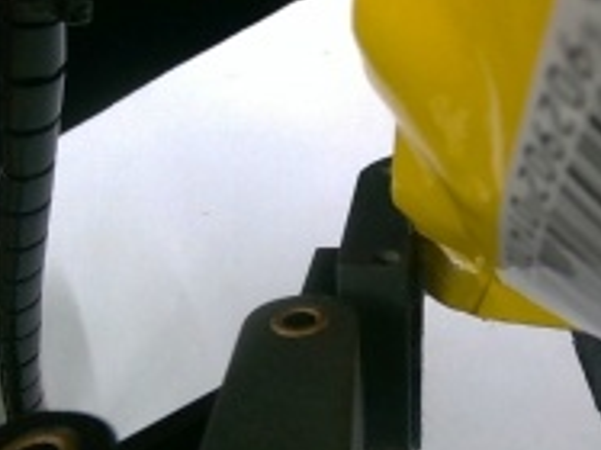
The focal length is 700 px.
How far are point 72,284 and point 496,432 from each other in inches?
7.70

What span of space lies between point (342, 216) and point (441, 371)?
81 mm

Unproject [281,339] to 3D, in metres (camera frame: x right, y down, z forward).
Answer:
(-0.002, 0.012, 0.074)

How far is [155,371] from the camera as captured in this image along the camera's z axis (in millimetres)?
281

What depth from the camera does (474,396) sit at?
22.3 cm

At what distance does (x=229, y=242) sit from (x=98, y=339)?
0.206ft

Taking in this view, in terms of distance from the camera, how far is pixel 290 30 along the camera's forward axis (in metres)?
0.373

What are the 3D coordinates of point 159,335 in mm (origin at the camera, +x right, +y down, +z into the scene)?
(-53, 42, 290)

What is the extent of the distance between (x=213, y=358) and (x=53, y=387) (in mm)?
67

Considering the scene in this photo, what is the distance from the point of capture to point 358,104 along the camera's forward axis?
0.321 metres

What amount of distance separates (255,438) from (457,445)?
17.1 cm

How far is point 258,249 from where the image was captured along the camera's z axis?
0.295 metres

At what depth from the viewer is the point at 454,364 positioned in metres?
0.232

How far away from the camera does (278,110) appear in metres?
0.339

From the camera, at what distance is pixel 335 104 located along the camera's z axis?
0.328 metres

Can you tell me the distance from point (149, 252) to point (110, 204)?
42 mm

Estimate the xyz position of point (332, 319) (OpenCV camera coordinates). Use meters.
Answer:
(0.004, 0.010, 0.077)

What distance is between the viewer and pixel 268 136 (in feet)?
1.088
